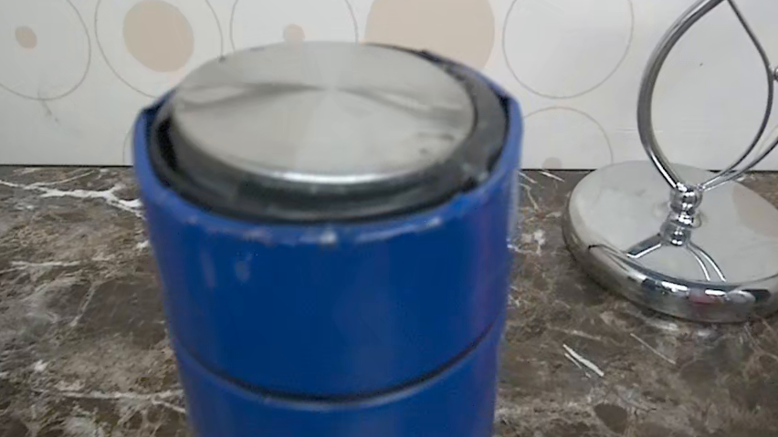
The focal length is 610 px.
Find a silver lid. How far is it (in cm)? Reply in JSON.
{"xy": [331, 114], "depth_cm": 9.3}
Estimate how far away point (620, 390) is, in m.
0.323
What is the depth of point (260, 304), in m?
0.079
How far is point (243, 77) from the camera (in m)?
0.102
